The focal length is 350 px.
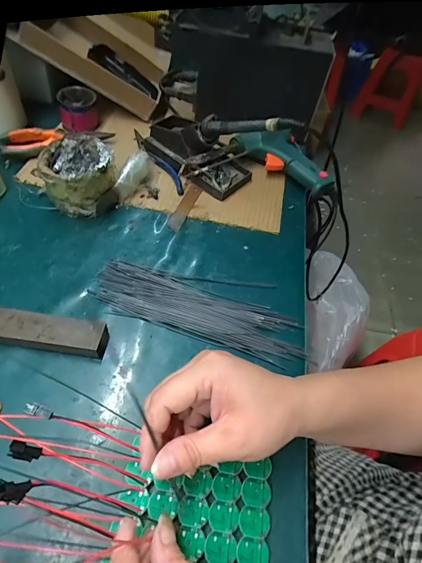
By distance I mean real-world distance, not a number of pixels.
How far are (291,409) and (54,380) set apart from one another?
20.6 cm

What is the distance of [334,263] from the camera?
27.96 inches

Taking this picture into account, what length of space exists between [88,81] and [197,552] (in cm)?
65.6

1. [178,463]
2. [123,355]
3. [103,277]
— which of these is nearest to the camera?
[178,463]

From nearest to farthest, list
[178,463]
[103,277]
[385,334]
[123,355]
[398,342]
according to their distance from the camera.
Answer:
1. [178,463]
2. [123,355]
3. [103,277]
4. [398,342]
5. [385,334]

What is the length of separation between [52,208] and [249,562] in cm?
43.1

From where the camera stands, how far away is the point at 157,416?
0.225 metres

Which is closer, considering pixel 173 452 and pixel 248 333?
pixel 173 452

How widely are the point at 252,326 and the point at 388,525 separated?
0.715ft

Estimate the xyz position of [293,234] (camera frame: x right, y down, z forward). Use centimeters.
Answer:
(10.6, -6.0, 44.8)

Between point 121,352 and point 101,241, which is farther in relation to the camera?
point 101,241

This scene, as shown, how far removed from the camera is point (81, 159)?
1.415 ft

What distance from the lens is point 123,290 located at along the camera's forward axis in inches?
15.01

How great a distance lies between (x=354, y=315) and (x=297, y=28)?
20.65 inches

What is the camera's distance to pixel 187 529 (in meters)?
0.245

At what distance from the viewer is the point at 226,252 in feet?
1.396

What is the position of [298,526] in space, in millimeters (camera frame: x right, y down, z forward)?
(64, 180, 258)

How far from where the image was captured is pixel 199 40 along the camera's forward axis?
2.242 feet

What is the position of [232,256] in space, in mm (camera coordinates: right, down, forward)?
(25, -30, 424)

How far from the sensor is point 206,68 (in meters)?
0.745

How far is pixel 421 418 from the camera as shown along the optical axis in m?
0.280

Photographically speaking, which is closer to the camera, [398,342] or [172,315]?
[172,315]

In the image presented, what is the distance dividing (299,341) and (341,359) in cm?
38.4
